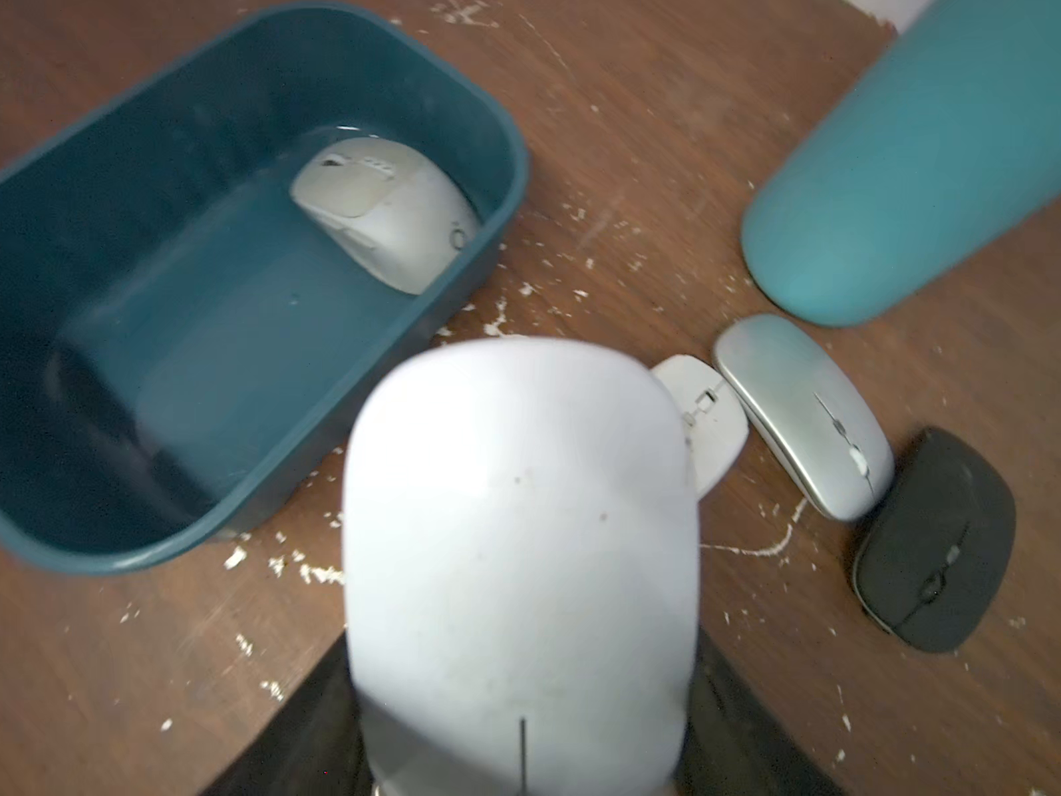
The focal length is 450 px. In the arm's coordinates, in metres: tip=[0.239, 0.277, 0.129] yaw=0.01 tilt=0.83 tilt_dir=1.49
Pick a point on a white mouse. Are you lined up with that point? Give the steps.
White mouse: pixel (517, 550)
Going straight down, the gripper lands at: (517, 643)
Gap right in the picture ≈ -0.004 m
Gap up in the picture ≈ 0.016 m
Picture right, in the arm's axes = (cos(yaw), sin(yaw)) = (cos(0.01), sin(0.01)) = (1.000, 0.010)
Picture up, in the arm's axes = (-sin(yaw), cos(yaw)) = (-0.010, 1.000)
Move = gap right × picture right + gap up × picture up = -0.004 × (1.000, 0.010) + 0.016 × (-0.010, 1.000) = (-0.004, 0.016) m
Target = tip + move = (0.239, 0.277) + (-0.004, 0.016) = (0.235, 0.293) m
Distance to move = √((-0.004)² + 0.016²) = 0.016 m
Lined up (within 0.02 m)? 0.016 < 0.02, so yes
